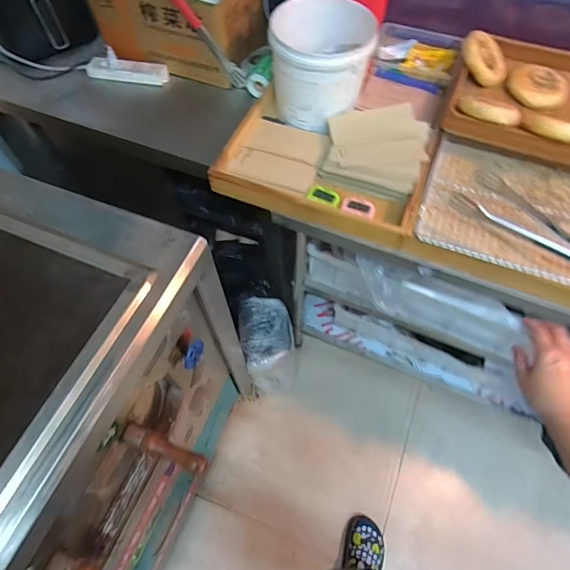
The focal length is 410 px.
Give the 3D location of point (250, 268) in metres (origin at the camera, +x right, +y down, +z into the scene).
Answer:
(-0.125, -0.061, 1.487)

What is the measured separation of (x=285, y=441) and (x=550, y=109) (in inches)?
46.16

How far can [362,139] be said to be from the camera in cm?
84.2

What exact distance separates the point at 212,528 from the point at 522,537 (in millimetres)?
916

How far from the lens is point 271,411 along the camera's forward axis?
54.76 inches

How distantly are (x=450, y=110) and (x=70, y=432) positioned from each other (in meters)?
0.864

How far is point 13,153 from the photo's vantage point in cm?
134.3

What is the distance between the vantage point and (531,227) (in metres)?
0.735

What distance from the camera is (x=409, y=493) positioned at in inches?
51.39

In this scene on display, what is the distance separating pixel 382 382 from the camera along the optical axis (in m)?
1.403

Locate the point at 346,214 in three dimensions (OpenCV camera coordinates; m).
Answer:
(0.118, -0.134, 0.779)

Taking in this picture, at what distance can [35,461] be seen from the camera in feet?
1.614

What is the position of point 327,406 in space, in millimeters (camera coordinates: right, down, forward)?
(146, 411, 1393)

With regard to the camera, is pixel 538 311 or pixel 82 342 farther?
pixel 538 311

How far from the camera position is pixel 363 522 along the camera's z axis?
123.6cm

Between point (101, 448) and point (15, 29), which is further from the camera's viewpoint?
point (15, 29)

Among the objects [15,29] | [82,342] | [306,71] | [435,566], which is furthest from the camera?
[435,566]

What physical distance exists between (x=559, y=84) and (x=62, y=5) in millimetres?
1252

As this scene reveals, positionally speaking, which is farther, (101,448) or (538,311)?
(538,311)

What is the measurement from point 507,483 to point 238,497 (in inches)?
33.07

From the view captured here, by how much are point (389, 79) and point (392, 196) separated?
0.343 meters

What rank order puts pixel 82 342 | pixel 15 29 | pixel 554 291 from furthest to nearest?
pixel 15 29
pixel 554 291
pixel 82 342

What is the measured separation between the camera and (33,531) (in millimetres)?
474
